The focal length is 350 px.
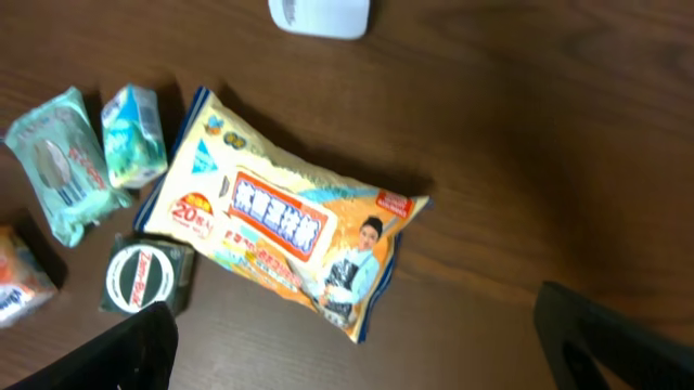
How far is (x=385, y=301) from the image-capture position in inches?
12.25

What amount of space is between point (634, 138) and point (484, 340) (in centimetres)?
23.8

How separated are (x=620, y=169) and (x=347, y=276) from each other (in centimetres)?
27.6

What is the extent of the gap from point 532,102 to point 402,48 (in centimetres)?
13.4

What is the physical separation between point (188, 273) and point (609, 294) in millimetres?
374

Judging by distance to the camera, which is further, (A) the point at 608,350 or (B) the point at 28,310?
(B) the point at 28,310

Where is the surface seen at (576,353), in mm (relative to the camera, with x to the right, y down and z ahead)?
(53, 36, 79)

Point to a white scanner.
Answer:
(320, 16)

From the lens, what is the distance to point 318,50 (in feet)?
1.110

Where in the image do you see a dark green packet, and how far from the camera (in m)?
(146,275), 0.290 m

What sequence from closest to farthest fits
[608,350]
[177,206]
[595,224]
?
[608,350] < [177,206] < [595,224]

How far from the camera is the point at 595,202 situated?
32.2cm

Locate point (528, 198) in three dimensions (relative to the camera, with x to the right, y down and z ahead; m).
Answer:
(0.170, 0.005, 0.322)

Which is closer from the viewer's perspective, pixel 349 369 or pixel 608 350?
pixel 608 350

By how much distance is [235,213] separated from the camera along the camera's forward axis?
291 mm

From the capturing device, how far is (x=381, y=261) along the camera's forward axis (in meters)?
0.274

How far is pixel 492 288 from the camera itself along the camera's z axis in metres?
0.313

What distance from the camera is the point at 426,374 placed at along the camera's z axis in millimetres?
304

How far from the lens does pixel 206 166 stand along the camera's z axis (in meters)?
0.288

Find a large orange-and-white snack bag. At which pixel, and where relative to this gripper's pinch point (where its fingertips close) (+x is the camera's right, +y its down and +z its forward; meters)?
(294, 232), offset (-0.038, -0.005, 0.177)
